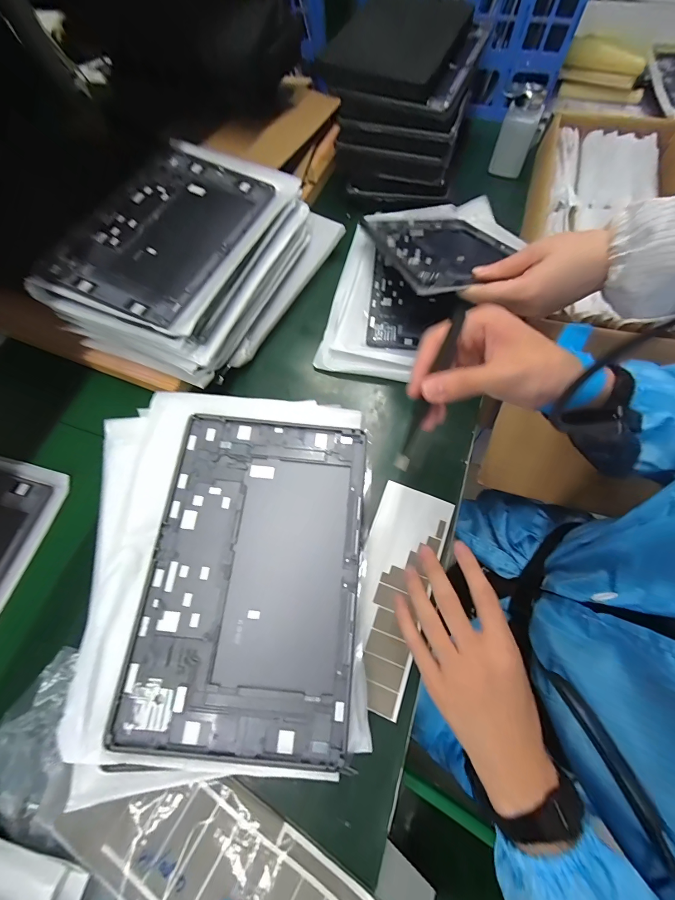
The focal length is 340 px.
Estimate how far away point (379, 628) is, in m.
0.357
